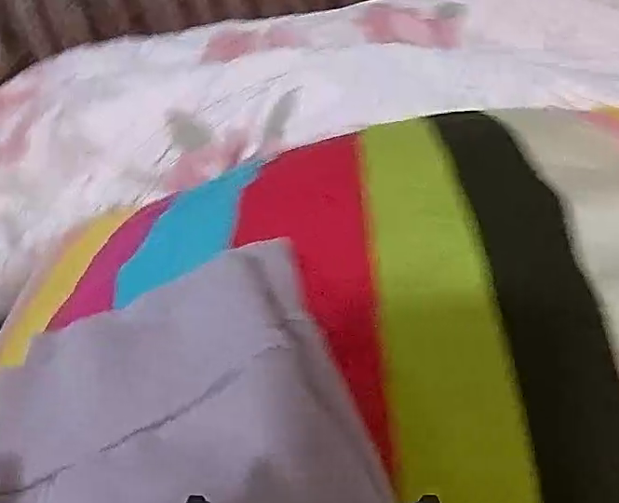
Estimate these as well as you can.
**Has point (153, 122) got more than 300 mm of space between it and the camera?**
Yes

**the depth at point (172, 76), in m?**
0.61 m

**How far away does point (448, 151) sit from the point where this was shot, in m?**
0.31 m

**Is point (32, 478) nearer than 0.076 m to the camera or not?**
No

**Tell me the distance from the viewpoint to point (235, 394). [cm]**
19 cm

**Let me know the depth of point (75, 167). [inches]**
23 in

